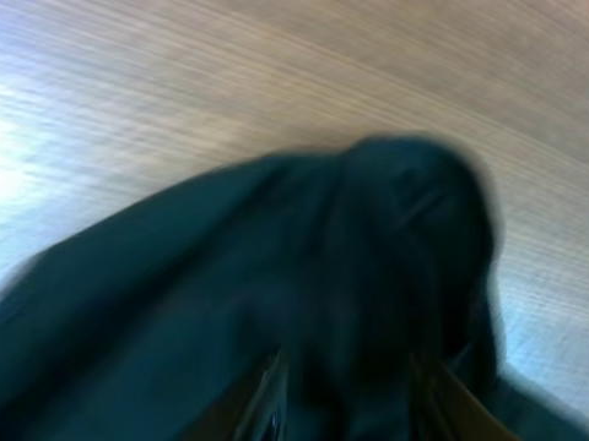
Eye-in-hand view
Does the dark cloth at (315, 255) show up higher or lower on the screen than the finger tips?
higher
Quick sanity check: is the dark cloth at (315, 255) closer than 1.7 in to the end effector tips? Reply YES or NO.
NO
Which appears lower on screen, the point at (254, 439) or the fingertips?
the point at (254, 439)
